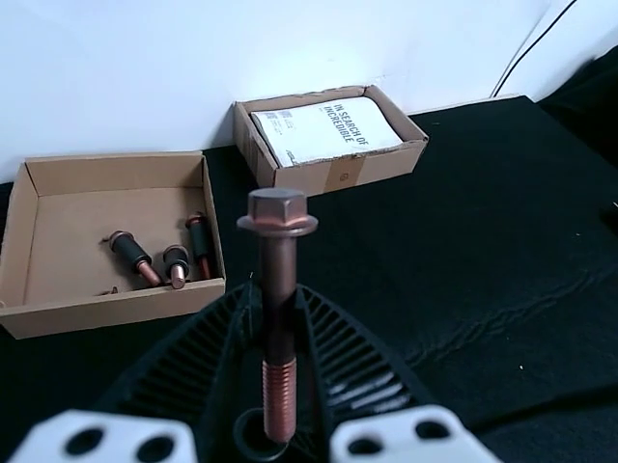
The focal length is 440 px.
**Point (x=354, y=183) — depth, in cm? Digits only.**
44.6

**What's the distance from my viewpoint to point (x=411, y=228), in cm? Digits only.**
43.1

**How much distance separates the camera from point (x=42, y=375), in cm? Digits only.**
28.3

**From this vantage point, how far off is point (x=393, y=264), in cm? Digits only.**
39.8

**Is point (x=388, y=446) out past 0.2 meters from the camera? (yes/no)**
No.

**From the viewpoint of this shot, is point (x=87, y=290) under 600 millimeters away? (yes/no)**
Yes.

